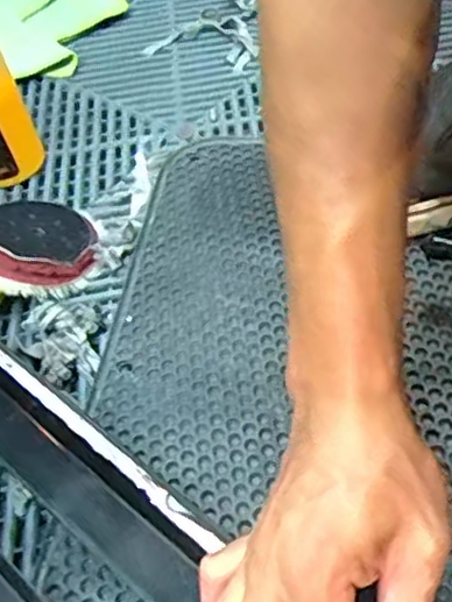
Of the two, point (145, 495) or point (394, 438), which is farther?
point (145, 495)

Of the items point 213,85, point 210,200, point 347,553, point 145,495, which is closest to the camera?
point 347,553

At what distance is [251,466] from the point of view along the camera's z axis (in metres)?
0.43

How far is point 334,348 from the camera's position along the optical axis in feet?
1.04

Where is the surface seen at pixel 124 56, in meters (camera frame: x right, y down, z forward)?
(-0.097, -0.237, 0.743)

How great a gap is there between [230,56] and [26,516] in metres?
0.47

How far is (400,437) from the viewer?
306 mm

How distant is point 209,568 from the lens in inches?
13.40

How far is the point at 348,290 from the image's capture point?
1.038ft

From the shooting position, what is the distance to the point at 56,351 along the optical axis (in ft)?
1.65

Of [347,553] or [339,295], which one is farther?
[339,295]

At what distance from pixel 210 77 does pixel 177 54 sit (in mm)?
54

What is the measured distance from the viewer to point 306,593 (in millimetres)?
277

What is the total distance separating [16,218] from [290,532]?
0.36 m

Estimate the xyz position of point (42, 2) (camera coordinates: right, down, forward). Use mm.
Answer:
(-188, -309, 802)

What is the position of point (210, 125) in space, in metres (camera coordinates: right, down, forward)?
(-0.013, -0.152, 0.657)

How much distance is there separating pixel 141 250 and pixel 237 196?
0.285 feet

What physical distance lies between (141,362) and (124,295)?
6.3 cm

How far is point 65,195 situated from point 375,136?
1.237ft

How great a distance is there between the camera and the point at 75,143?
2.202 feet

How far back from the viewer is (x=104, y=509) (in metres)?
0.40

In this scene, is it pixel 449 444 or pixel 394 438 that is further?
pixel 449 444

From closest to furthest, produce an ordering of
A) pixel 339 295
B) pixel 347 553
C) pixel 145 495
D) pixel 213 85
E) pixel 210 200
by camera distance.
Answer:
pixel 347 553 → pixel 339 295 → pixel 145 495 → pixel 210 200 → pixel 213 85
